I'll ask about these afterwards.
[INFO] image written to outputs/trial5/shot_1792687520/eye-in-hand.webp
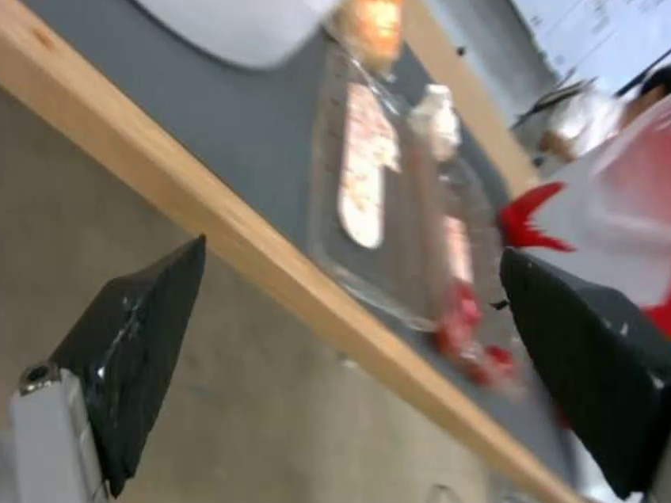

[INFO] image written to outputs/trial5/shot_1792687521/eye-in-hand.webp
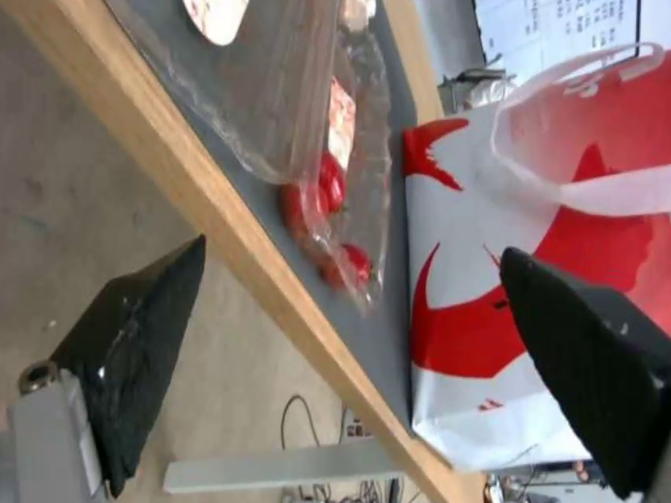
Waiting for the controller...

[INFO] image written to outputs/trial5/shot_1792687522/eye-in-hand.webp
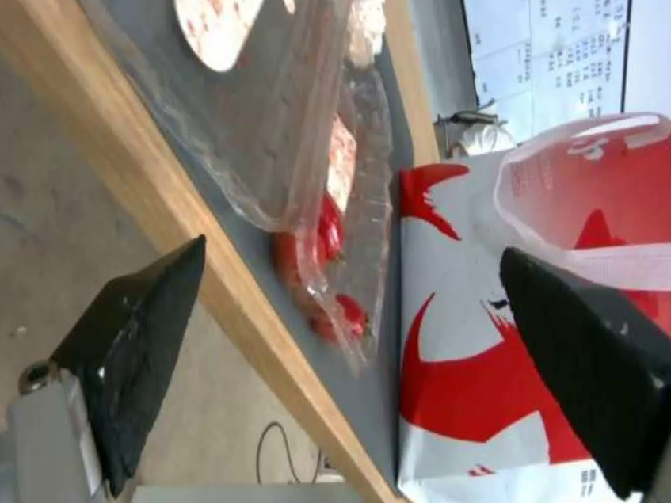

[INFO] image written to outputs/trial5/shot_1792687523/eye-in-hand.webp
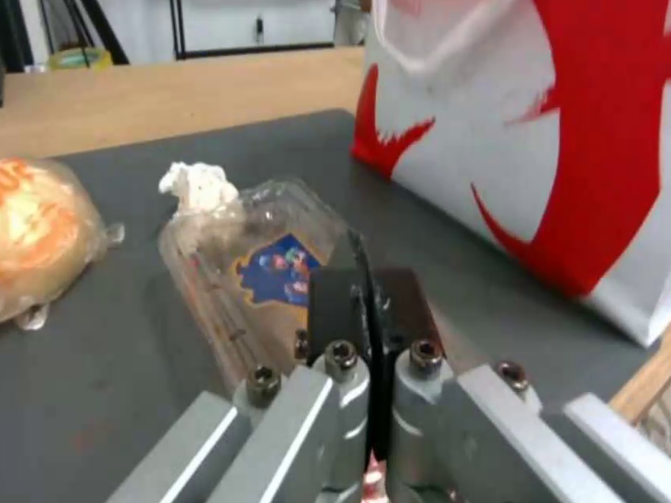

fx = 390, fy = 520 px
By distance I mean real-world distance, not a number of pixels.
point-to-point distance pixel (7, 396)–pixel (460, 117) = 29.1 centimetres.
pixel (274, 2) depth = 305.8 centimetres.
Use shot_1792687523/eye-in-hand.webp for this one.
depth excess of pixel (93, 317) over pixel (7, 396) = 4.1 centimetres.
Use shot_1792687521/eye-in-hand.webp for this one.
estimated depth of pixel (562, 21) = 274.3 centimetres.
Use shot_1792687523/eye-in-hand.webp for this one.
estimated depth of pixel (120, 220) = 29.4 centimetres.
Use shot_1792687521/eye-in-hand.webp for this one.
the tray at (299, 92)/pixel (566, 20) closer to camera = The tray at (299, 92).
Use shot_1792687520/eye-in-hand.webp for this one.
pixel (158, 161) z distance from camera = 17.6 centimetres.
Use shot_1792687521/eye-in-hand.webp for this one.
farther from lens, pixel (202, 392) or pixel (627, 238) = Pixel (202, 392).
